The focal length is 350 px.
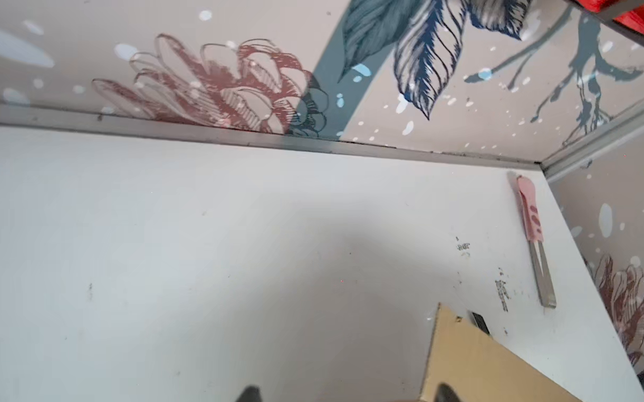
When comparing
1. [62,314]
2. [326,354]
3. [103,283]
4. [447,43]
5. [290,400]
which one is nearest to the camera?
[62,314]

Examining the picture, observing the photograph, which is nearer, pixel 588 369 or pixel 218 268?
pixel 218 268

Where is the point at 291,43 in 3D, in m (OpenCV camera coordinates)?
(-0.032, -0.160, 0.387)

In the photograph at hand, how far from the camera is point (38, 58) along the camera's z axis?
0.340 m

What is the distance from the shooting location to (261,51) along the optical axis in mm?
387

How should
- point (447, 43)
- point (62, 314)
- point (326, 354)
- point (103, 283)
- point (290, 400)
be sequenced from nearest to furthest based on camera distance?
point (62, 314) → point (103, 283) → point (290, 400) → point (326, 354) → point (447, 43)

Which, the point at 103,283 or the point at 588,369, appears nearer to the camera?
the point at 103,283

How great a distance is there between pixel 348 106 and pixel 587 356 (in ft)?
1.824

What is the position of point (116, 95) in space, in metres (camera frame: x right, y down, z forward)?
(-0.217, -0.105, 0.392)

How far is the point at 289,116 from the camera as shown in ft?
1.582

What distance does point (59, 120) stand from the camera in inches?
14.88

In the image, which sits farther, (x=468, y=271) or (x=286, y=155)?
(x=468, y=271)

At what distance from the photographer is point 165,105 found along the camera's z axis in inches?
16.47

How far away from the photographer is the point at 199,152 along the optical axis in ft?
1.356

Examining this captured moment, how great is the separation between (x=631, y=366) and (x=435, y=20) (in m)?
0.675

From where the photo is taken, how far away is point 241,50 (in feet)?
1.248

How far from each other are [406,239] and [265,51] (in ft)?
0.962

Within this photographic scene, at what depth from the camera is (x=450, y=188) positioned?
0.590 metres

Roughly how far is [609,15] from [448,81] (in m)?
0.293

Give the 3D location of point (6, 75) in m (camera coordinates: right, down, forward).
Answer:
(-0.289, -0.109, 0.346)

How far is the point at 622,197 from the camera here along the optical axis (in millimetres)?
685

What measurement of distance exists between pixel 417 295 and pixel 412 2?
33.1cm

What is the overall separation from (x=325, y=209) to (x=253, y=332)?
16.6 cm
